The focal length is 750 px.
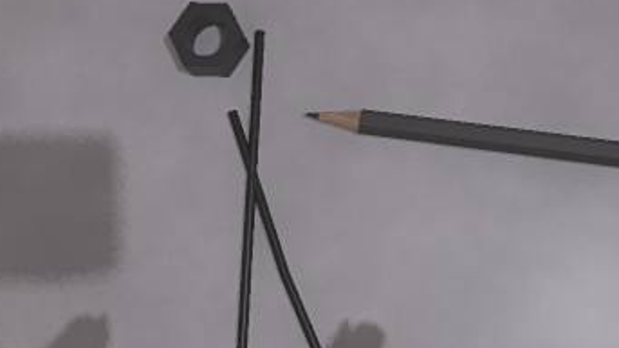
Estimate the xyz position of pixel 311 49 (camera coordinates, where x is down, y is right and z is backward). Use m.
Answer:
(-0.049, 0.001, -0.294)

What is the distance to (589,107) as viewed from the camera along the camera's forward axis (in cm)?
27.7

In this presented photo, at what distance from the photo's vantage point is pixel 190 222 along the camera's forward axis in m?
0.289

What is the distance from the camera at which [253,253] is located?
0.284 m

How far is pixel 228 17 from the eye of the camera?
286 mm

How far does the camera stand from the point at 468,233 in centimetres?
27.5

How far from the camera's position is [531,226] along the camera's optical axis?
27.3cm

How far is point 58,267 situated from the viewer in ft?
0.963

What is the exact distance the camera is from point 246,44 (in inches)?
11.47
